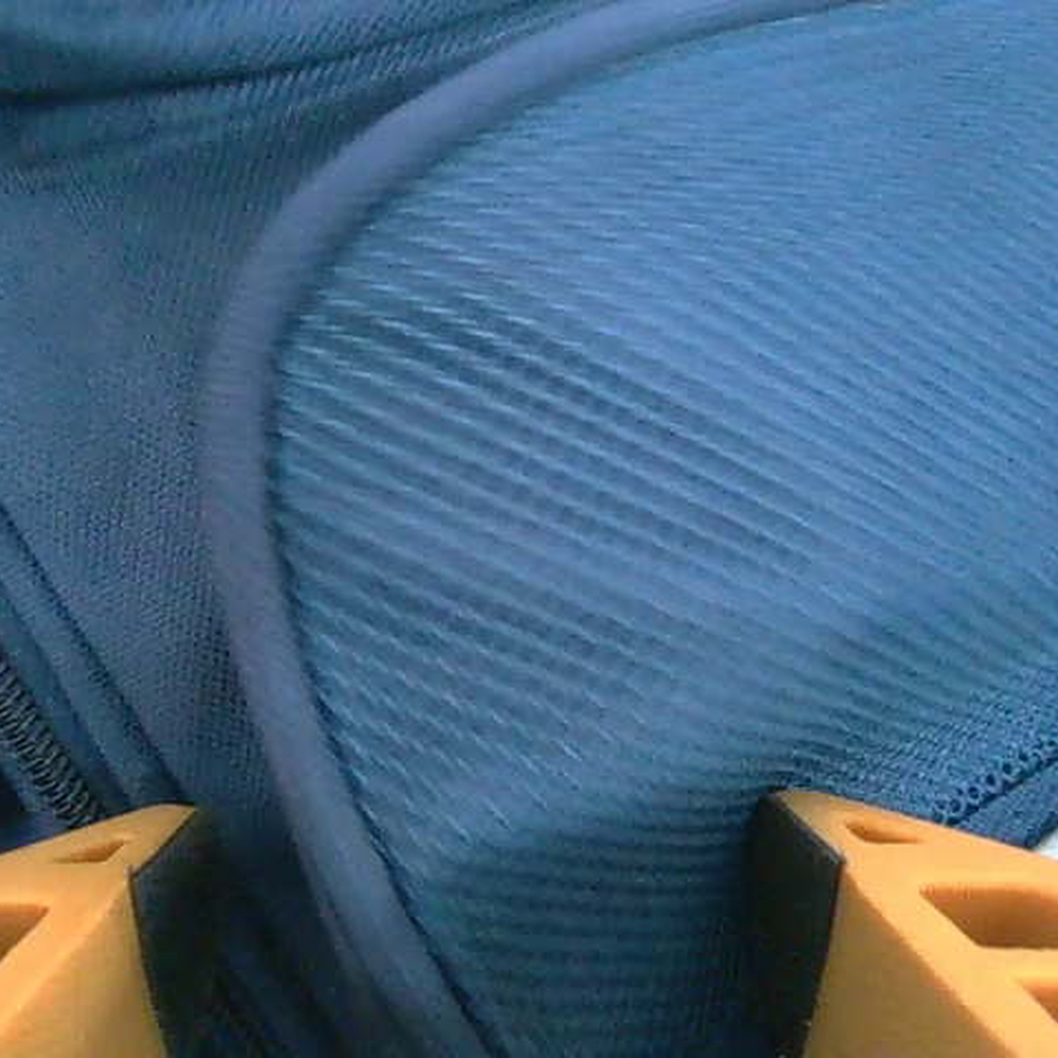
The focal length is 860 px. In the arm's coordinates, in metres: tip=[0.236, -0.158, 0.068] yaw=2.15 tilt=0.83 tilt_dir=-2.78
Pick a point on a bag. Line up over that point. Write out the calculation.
Bag: pixel (660, 439)
Spot straight below the gripper: (474, 837)
Gap right in the image ~ 0.012 m
Gap up in the image ~ 0.037 m
Image right, in the arm's axes = (cos(yaw), sin(yaw)) = (cos(2.15), sin(2.15)) = (-0.547, 0.837)
Image up, in the arm's axes = (-sin(yaw), cos(yaw)) = (-0.837, -0.547)
Move = gap right * image right + gap up * image up = 0.012 * (-0.547, 0.837) + 0.037 * (-0.837, -0.547) = (-0.038, -0.010) m
Target = tip + move = (0.236, -0.158) + (-0.038, -0.010) = (0.198, -0.168) m
Distance to move = sqrt((-0.038)**2 + (-0.010)**2) = 0.039 m
Lined up already (within 0.02 m)? 0.039 >= 0.02, so no
